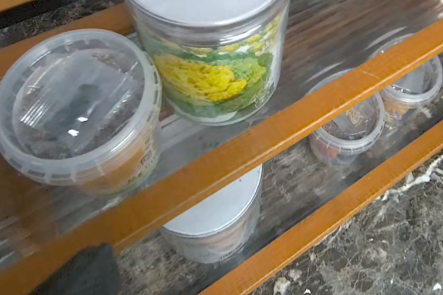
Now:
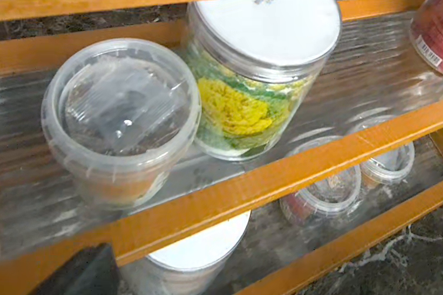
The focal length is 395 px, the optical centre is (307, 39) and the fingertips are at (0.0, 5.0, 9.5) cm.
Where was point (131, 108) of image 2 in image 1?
[85, 103]
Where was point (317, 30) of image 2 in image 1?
out of view
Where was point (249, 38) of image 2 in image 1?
[183, 3]
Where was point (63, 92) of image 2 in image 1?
[15, 102]
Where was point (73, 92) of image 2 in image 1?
[27, 99]
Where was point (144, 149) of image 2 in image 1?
[101, 142]
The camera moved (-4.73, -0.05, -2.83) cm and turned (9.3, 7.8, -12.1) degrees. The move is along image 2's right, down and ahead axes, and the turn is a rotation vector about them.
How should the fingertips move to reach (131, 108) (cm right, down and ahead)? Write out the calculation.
Same point in image 1: (85, 103)
Lens distortion: small
Without the rotation = (85, 103) rotated by (-9.3, -7.8, 12.1) degrees = (-18, 119)
Parallax in x = -18 − 131 = -149 px
Pixels from centre = -18 − 307 = -325 px
Depth = (focal length × move right − pixels from centre × move ahead) ÷ parallax = (395 × (-4.73) − (-325) × (-2.83)) ÷ (-149) = (-1868.35 − 919.75) ÷ (-149) = -2788.1 ÷ (-149) = 18.7 cm
Right of the camera ≈ -8.3 cm
Down from the camera ≈ 3.1 cm
Offset = (right, down, depth) − fingertips = (-8.3, 3.1, 18.7) − (0.0, 5.0, 9.5) = (-8.3, -1.9, 9.2) cm
Between the fingers? no
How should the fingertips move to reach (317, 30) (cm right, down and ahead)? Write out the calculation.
Same point in image 1: out of view, so can't triangulate
Depth ≈ 21.3 cm
Right of the camera = (x − centre x) × depth ÷ focal length = (317 − 307) × 21.3 ÷ 395 = 0.5 cm
Down from the camera = (y − centre y) × depth ÷ focal length = (30 − 39) × 21.3 ÷ 395 = -0.5 cm
Offset = (right, down, depth) − fingertips = (0.5, -0.5, 21.3) − (0.0, 5.0, 9.5) = (0.5, -5.5, 11.8) cm
Between the fingers? no
